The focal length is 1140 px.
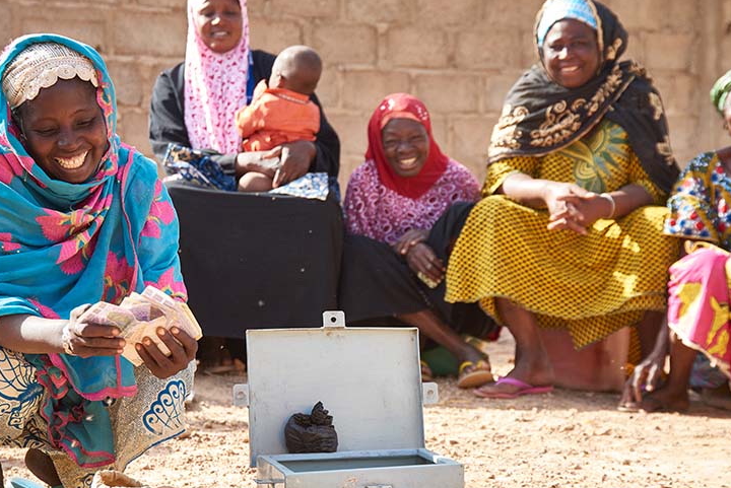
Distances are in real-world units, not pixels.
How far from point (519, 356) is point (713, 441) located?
54.6 inches

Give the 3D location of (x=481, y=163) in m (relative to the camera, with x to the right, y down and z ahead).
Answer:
(0.99, -0.68, 9.73)

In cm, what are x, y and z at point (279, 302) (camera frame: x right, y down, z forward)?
(-47, 32, 625)

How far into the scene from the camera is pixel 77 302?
3.37 metres

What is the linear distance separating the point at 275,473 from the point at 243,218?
3168 millimetres

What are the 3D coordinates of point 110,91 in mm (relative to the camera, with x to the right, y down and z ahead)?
(-782, -466, 3479)

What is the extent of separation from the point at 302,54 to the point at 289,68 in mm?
103

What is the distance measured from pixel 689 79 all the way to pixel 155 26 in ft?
15.5

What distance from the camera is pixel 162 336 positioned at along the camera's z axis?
306cm

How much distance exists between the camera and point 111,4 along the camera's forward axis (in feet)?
28.8

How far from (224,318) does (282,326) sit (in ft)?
1.07

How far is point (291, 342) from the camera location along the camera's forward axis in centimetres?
352

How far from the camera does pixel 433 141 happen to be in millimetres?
6956

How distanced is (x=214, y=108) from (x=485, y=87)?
3.67m

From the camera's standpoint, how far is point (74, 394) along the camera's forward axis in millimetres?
3425

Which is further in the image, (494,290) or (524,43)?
(524,43)

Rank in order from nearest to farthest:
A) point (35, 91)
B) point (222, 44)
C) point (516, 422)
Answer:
point (35, 91)
point (516, 422)
point (222, 44)

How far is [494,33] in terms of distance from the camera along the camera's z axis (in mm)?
9742

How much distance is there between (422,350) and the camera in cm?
665

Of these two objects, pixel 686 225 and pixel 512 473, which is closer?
pixel 512 473

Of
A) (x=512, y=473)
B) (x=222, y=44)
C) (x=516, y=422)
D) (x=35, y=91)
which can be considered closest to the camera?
(x=35, y=91)

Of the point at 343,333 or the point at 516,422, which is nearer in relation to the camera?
the point at 343,333

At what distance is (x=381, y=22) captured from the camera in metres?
9.43
